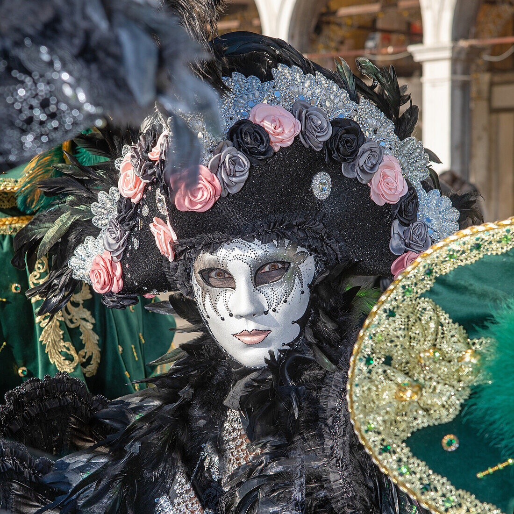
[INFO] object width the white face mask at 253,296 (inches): 6
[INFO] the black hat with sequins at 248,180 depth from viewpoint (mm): 1168
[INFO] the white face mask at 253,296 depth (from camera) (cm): 118
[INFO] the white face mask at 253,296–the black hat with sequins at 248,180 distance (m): 0.15
